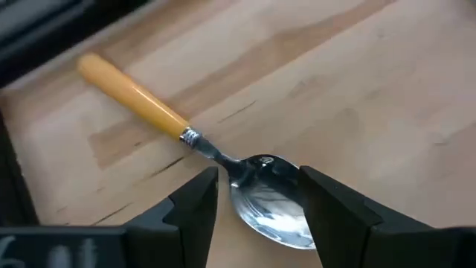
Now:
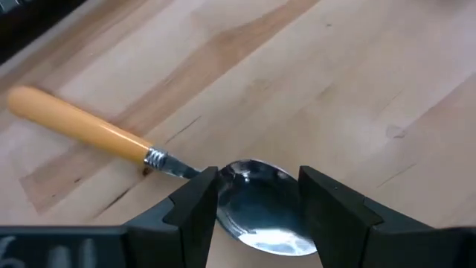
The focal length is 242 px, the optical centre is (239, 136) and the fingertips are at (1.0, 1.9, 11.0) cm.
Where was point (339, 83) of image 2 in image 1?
[385, 89]
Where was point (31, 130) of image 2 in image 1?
[101, 97]
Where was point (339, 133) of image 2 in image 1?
[379, 135]
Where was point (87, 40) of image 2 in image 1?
[158, 27]
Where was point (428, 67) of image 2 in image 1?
out of view
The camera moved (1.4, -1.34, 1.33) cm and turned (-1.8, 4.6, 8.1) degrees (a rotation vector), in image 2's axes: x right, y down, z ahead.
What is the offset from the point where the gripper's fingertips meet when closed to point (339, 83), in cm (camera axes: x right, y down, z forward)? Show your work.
Match in image 1: (385, 89)
Lens distortion: small
With the camera's turn undone = (385, 89) rotated by (1.8, -4.6, -8.1) degrees = (353, 65)
Parallax in y = 65 - 83 = -18 px
Pixels from centre = 65 - 136 = -71 px
Depth = (focal length * move down - pixels from centre * move ahead) / parallax = (242 * (-1.34) - (-71) * 1.33) / (-18) = (-324.28 - (-94.43)) / (-18) = -229.85 / (-18) = 12.8 cm
Right of the camera = (x - centre x) * depth / focal length = (339 - 239) * 12.8 / 242 = 5.3 cm
Down from the camera = (y - centre y) * depth / focal length = (83 - 136) * 12.8 / 242 = -2.8 cm
From the fingertips = (right, down, depth) - fingertips = (5.3, -2.8, 12.8) - (1.0, 1.9, 11.0) = (4.3, -4.7, 1.8) cm
Would closing now pinch that exact spot? no
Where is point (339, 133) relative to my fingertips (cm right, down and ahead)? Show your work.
Match in image 1: (379, 135)
Lens distortion: small
With the camera's turn undone = (379, 135) rotated by (1.8, -4.6, -8.1) degrees = (352, 110)
Parallax in y = 110 - 133 = -23 px
Pixels from centre = 110 - 136 = -26 px
Depth = (focal length * move down - pixels from centre * move ahead) / parallax = (242 * (-1.34) - (-26) * 1.33) / (-23) = (-324.28 - (-34.58)) / (-23) = -289.7 / (-23) = 12.6 cm
Right of the camera = (x - centre x) * depth / focal length = (339 - 239) * 12.6 / 242 = 5.2 cm
Down from the camera = (y - centre y) * depth / focal length = (133 - 136) * 12.6 / 242 = -0.2 cm
From the fingertips = (right, down, depth) - fingertips = (5.2, -0.2, 12.6) - (1.0, 1.9, 11.0) = (4.2, -2.1, 1.6) cm
Would closing now pinch that exact spot? no
